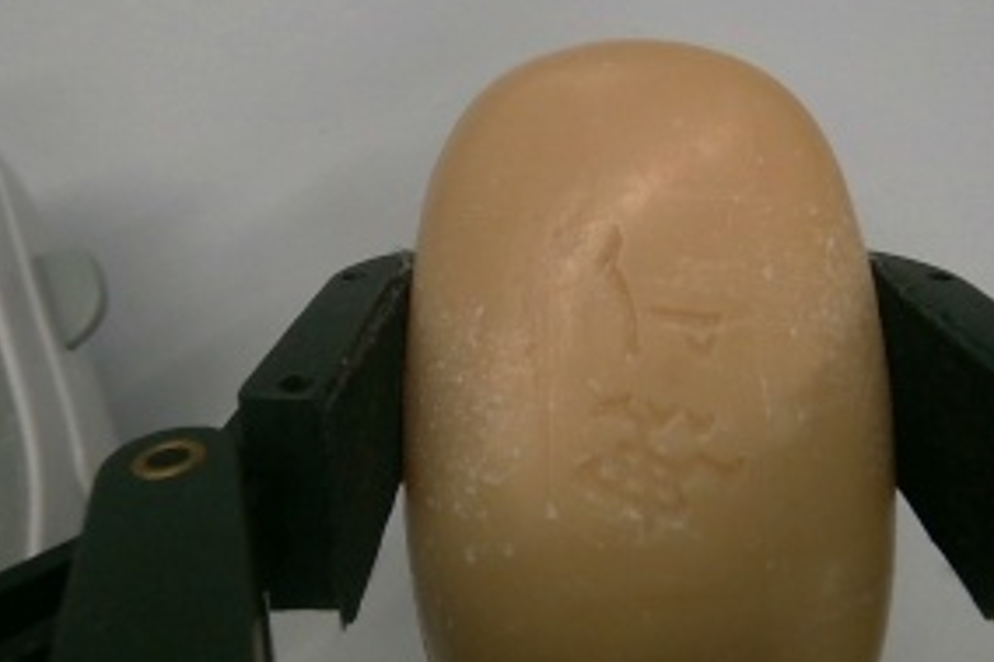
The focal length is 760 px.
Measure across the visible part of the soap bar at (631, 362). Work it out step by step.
True size ≈ 5.2 cm
Edges: (411, 362), (883, 362)
Size in the image = 883 - 411 = 472 px
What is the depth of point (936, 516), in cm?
8.1
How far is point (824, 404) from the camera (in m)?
0.078
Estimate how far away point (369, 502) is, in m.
0.078
